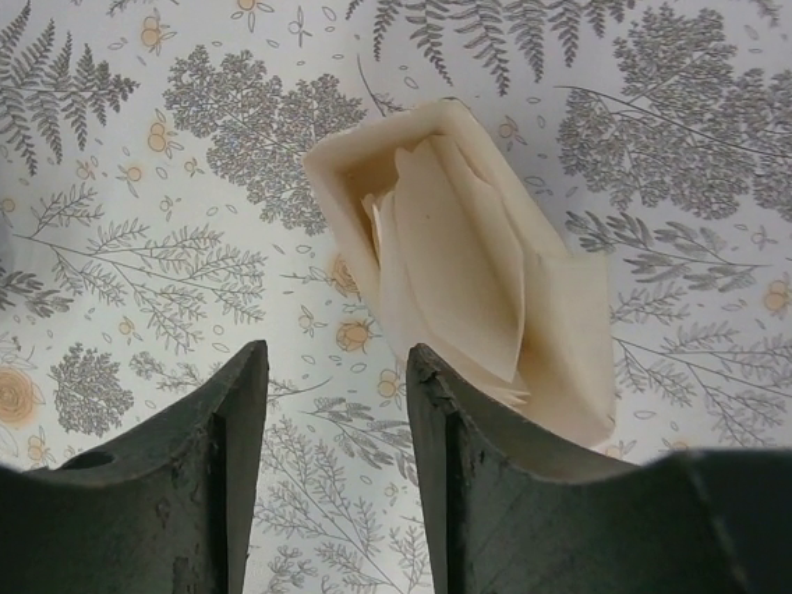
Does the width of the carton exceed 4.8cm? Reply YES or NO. YES
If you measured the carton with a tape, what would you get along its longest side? Approx. 14.3cm
